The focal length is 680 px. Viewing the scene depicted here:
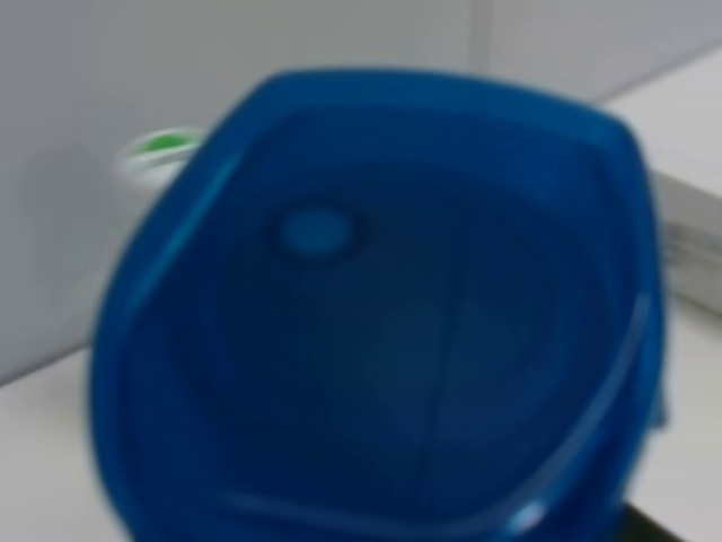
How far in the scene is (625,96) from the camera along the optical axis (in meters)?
0.56

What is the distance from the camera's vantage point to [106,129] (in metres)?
0.32

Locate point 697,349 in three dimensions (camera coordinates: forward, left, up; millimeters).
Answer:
(374, -183, -45)

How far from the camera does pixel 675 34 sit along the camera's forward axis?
1.858 feet

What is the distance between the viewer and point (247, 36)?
0.33 metres

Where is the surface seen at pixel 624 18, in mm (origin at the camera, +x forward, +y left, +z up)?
(516, -197, 184)

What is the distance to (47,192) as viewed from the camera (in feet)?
1.06

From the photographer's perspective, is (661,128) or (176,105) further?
(661,128)

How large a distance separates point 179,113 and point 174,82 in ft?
0.05

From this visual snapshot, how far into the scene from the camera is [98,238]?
0.35 m

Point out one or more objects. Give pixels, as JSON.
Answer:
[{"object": "blurred blue cap", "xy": [371, 316]}]

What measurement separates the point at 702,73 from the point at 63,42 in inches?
20.23

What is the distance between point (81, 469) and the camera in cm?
31.2

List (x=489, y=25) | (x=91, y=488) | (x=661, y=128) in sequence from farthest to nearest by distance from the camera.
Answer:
(x=661, y=128) > (x=489, y=25) > (x=91, y=488)

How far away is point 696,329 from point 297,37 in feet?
0.87

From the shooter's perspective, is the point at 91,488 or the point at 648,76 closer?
the point at 91,488

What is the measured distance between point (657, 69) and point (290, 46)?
0.37m

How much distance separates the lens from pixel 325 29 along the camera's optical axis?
14.05 inches
